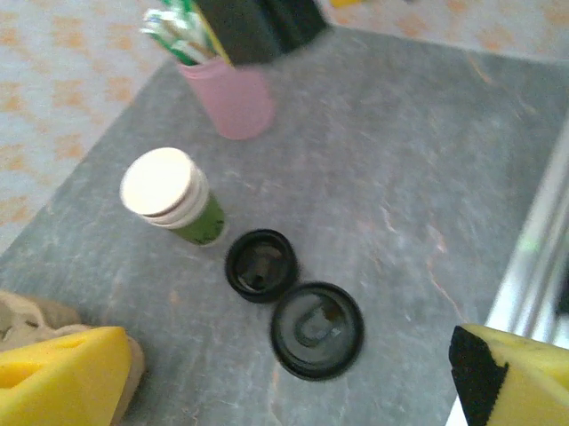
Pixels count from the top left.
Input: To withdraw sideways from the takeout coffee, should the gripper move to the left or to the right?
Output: right
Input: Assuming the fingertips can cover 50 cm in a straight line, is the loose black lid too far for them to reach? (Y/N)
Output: N
